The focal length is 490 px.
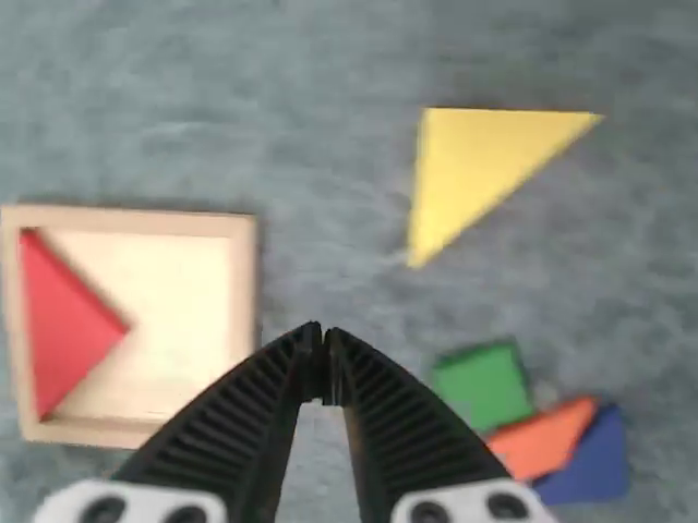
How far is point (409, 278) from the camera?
23.3cm

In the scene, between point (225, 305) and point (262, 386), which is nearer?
point (262, 386)

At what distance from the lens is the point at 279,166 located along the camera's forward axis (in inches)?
8.97

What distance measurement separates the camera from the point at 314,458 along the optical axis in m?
0.26

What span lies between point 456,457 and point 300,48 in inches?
7.28

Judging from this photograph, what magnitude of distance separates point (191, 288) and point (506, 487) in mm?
197

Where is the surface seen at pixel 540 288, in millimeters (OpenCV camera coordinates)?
(90, 14, 227)

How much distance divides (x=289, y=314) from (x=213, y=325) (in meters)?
0.04

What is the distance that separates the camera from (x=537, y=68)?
0.21 m

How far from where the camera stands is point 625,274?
221 millimetres

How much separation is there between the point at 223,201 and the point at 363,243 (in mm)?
70

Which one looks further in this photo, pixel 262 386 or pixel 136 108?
pixel 136 108

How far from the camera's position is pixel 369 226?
0.750 feet

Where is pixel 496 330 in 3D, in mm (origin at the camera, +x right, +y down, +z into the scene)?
(72, 35, 233)

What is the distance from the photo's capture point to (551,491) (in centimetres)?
24.1

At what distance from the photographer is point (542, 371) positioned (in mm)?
236
